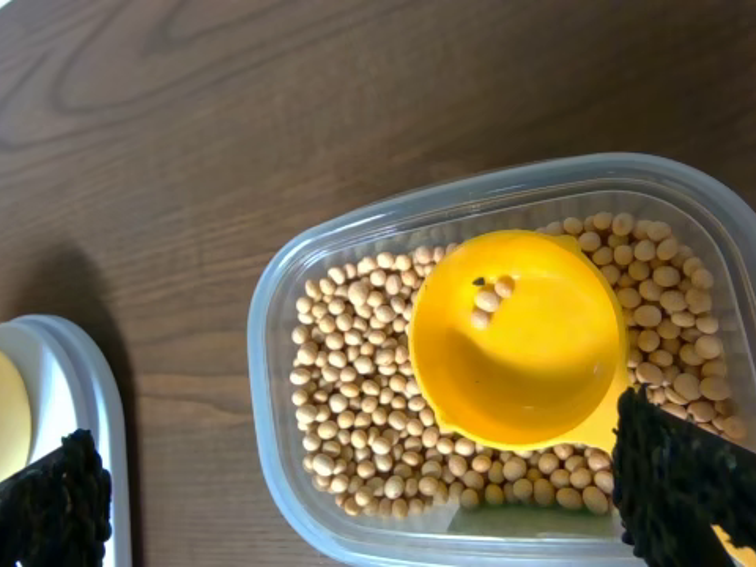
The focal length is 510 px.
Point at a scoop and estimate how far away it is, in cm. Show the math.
Pixel: (525, 377)
Endpoints: (517, 449), (520, 230)
Apparent span = √((520 − 517)² + (449 − 230)²) = 219 px
Actual span ≈ 6.7 cm
Distance = focal length × actual span / apparent span = 510 × 6.7 / 219 = 15.6 cm
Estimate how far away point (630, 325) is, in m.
0.158
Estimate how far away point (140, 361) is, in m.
0.317
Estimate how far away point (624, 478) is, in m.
0.091
